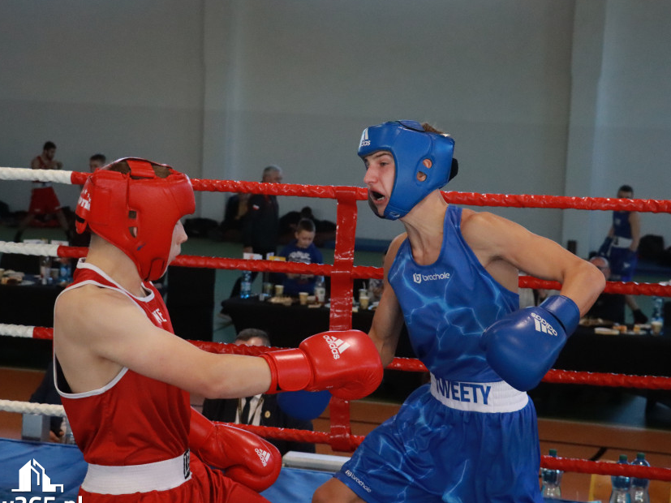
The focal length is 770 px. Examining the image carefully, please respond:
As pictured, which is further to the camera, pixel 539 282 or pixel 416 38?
pixel 416 38

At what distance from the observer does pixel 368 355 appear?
5.45ft

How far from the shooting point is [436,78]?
413 inches

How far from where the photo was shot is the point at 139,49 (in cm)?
1125

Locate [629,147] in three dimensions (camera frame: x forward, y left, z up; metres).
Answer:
(10.05, -3.78, 1.34)

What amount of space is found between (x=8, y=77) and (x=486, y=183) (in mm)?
7421

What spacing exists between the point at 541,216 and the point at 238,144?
14.3ft

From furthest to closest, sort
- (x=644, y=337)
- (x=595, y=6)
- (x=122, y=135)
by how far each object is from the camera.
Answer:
(x=122, y=135), (x=595, y=6), (x=644, y=337)

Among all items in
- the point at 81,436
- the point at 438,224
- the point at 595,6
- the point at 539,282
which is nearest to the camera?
the point at 81,436

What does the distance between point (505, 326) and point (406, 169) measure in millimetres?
488

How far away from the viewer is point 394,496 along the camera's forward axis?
74.8 inches

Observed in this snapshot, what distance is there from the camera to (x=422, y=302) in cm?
193

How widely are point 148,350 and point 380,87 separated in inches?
378

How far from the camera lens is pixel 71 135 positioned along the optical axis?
11802 millimetres

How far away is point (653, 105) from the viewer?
9.93 m

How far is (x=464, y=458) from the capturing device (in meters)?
1.87

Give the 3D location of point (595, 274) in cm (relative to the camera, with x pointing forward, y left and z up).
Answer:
(179, -60, -5)

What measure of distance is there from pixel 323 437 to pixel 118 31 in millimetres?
10097

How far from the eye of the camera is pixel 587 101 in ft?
32.3

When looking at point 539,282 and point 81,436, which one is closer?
point 81,436

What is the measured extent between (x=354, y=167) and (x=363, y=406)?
5704mm

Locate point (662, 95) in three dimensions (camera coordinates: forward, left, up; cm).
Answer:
(989, -414, 198)

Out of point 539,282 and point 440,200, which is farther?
point 539,282
